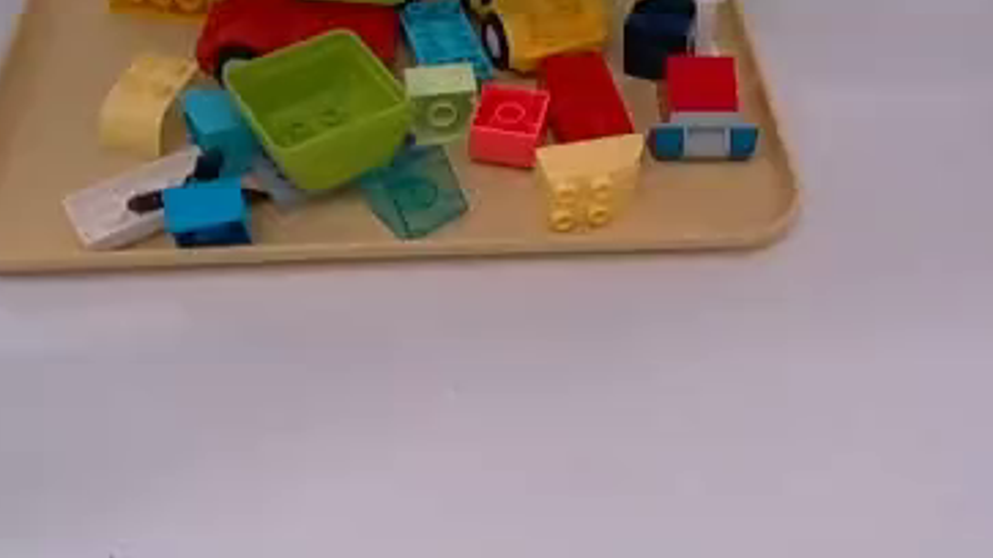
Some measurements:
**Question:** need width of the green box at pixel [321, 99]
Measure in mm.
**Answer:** 64 mm or so.

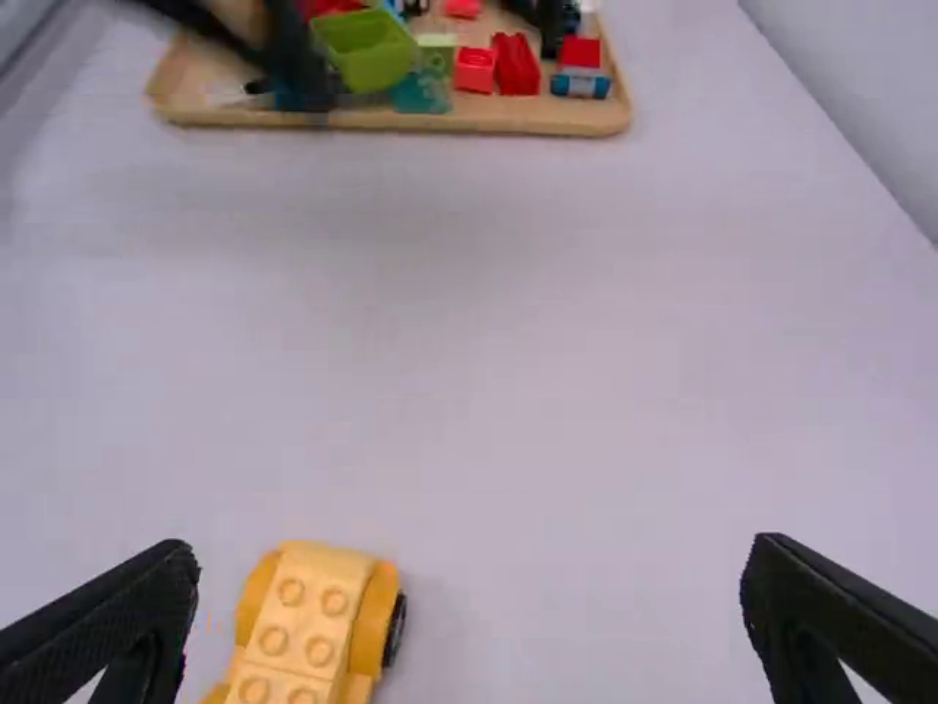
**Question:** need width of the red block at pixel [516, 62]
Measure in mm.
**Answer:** 35 mm or so.

